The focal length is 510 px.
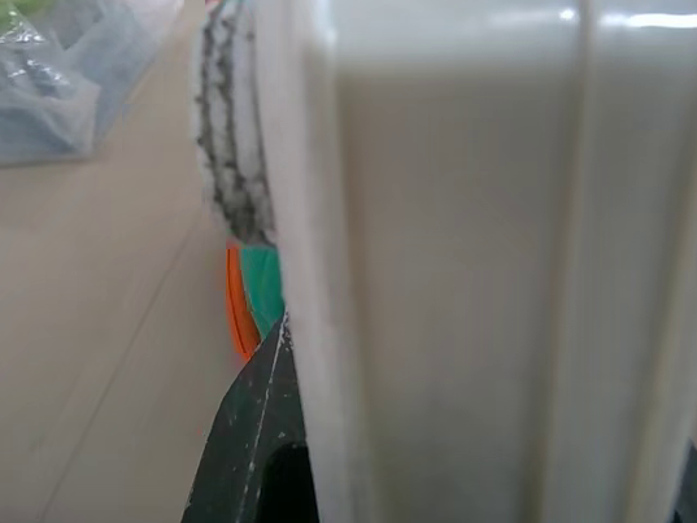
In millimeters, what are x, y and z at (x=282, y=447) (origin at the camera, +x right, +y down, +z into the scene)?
(-8, 23, 63)

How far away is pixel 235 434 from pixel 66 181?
46.9cm

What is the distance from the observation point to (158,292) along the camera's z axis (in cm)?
36.0

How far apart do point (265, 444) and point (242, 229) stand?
2.7 cm

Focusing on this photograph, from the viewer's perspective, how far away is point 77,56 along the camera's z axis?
0.469 m

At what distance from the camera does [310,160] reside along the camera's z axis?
0.052 metres

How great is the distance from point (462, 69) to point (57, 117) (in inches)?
19.53

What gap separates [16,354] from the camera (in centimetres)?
33.7

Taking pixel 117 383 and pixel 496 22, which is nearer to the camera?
pixel 496 22

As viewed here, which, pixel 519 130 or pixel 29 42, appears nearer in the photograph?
pixel 519 130

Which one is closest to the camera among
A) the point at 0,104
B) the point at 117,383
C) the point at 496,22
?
the point at 496,22

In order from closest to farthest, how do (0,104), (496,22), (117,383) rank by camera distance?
1. (496,22)
2. (117,383)
3. (0,104)

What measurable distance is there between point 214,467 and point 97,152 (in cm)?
49.3

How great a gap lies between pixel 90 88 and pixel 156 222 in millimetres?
166

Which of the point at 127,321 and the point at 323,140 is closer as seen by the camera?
the point at 323,140

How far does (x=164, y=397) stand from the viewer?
0.304 metres

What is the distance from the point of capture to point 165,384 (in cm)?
31.0

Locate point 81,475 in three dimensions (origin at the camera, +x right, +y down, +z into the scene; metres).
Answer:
(-0.142, 0.114, 0.278)

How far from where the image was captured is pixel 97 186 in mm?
451

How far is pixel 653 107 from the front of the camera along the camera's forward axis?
0.156ft

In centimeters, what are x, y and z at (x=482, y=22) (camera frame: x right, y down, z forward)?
(1.3, -2.3, 4.8)

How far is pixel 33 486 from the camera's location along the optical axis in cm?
27.8
